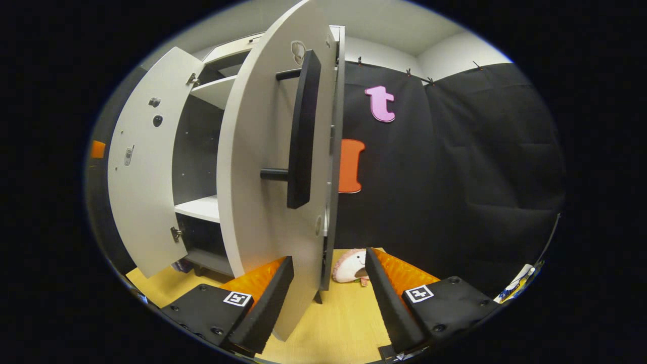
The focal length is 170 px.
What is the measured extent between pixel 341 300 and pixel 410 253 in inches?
28.99

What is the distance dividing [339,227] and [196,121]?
95.2 centimetres

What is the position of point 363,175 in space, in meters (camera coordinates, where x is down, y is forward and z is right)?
(-0.069, 0.905, 0.226)

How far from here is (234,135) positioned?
0.323ft

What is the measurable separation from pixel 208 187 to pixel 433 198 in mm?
1302

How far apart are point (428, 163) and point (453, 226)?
49.6cm

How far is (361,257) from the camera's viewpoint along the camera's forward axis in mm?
593

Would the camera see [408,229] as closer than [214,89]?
No

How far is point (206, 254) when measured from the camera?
17.26 inches

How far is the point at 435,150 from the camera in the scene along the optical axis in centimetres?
89.7

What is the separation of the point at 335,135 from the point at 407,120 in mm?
843

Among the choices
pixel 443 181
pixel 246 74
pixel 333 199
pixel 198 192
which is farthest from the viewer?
pixel 443 181

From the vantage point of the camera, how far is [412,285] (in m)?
0.073

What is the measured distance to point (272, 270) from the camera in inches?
4.48

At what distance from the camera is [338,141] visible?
34.4 cm

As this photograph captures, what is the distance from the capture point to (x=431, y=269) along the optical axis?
798 mm

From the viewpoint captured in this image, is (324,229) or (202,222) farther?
(202,222)

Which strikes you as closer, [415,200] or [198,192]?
[198,192]

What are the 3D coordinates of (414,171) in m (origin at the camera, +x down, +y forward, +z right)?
(-0.102, 0.907, 0.578)

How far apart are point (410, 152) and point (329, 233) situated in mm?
843

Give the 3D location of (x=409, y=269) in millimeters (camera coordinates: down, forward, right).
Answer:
(72, 94, 64)

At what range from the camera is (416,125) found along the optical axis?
0.888 m

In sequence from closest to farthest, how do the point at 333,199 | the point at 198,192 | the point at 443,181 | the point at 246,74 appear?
the point at 246,74
the point at 333,199
the point at 198,192
the point at 443,181
